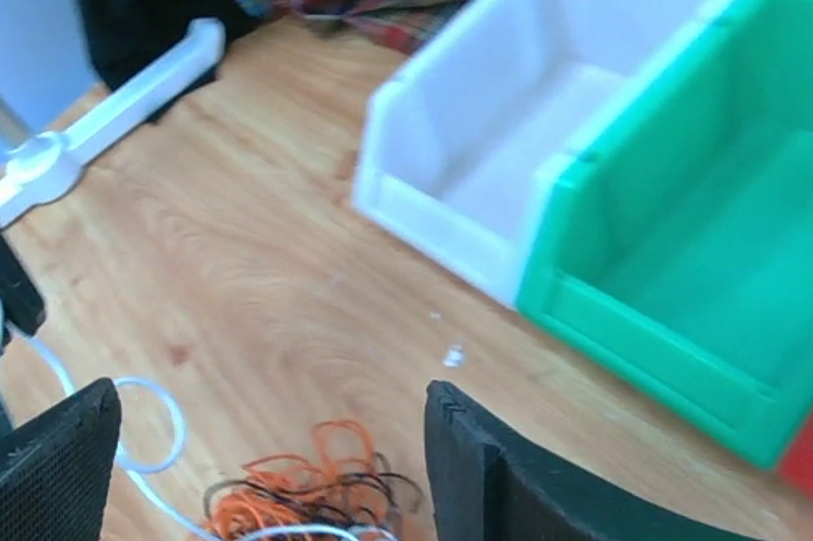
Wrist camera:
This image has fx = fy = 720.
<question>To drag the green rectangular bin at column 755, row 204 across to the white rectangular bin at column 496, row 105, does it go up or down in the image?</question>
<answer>Up.</answer>
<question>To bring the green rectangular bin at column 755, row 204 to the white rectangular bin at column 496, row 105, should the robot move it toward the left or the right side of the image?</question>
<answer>Left.</answer>
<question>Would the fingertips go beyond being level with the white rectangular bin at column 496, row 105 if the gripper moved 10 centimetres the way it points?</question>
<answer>No.</answer>
